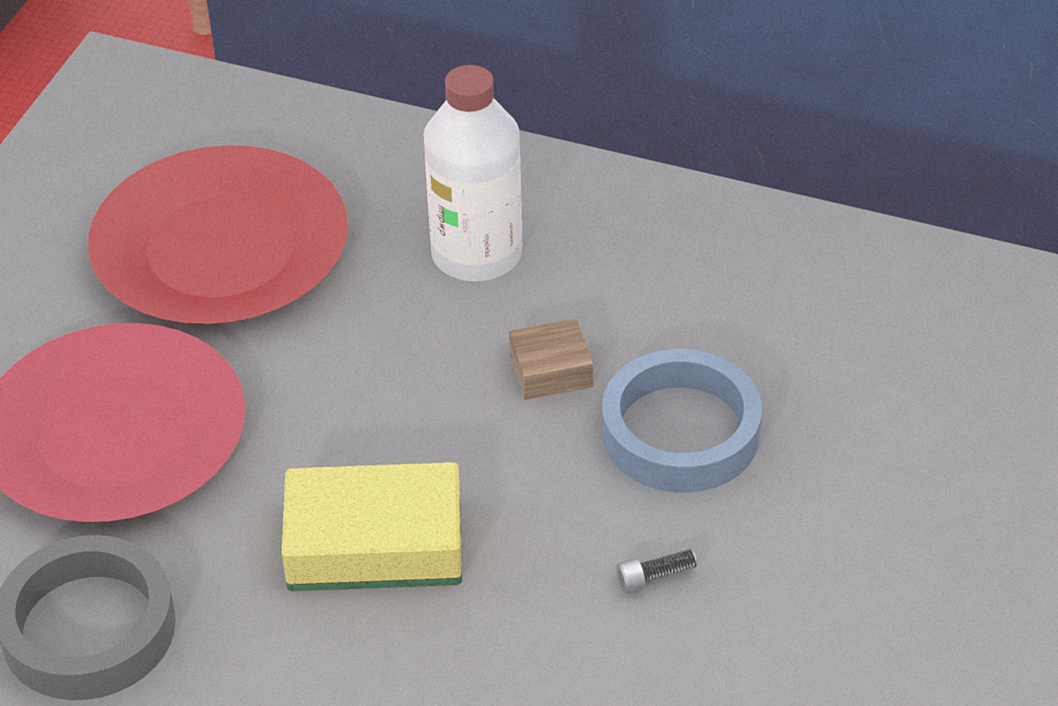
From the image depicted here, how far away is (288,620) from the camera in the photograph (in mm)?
1341

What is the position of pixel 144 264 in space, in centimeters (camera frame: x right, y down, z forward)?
(-25.6, -5.9, 154.0)

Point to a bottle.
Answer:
(474, 180)

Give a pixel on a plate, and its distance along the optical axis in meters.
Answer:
(217, 234), 1.561 meters

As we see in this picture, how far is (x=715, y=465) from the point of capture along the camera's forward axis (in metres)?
1.390

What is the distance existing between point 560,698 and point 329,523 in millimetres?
169

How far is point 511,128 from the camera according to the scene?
1.471 meters

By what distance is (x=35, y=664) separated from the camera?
1293 mm

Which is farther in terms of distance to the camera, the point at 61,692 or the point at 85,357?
the point at 85,357

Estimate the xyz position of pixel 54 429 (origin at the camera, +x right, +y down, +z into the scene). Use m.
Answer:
(-0.295, 0.048, 1.441)

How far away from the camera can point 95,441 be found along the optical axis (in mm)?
1434

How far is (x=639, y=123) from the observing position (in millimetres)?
1854

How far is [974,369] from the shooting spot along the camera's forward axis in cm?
147.0

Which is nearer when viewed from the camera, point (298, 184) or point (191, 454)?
point (191, 454)

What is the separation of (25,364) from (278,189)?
0.733 feet

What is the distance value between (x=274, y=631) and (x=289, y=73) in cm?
73.7

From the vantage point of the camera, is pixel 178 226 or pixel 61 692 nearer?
pixel 61 692

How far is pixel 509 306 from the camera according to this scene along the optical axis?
1.515m

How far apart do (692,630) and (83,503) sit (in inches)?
14.63
